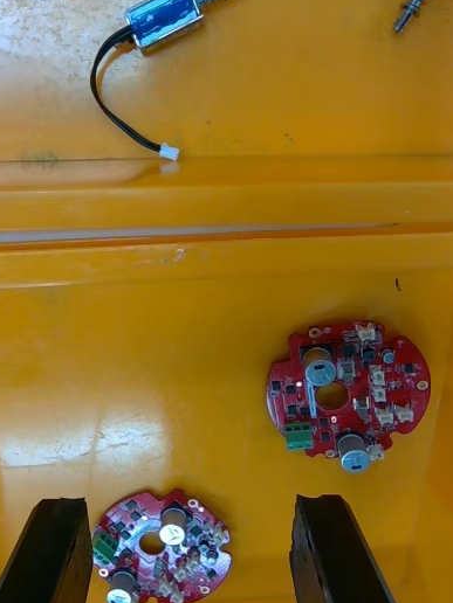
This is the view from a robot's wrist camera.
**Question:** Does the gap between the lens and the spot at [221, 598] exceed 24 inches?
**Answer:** No.

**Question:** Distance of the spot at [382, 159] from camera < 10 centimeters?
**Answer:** No.

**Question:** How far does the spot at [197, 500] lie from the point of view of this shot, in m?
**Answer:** It's about 0.296 meters away.

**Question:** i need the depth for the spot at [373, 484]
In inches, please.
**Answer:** About 12.2 inches from the camera.

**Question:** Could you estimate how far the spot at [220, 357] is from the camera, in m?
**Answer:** The spot at [220, 357] sits about 0.262 meters away.

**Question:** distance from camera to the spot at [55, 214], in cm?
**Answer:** I'd estimate 16.0 centimeters.

